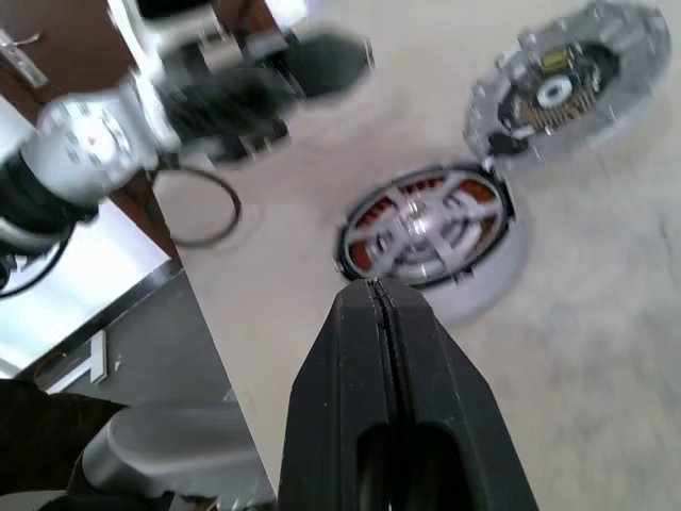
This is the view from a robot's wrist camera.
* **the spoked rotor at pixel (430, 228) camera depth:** 8.1 inches
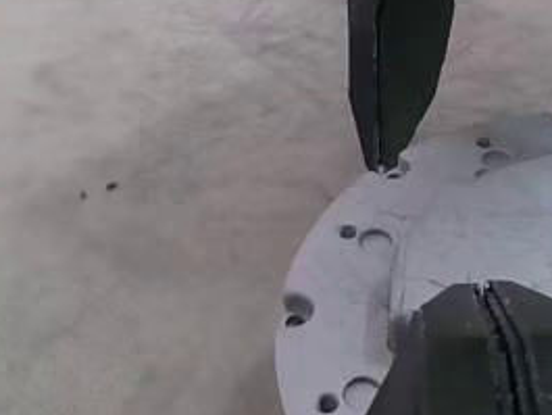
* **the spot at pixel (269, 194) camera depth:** 7.5 inches
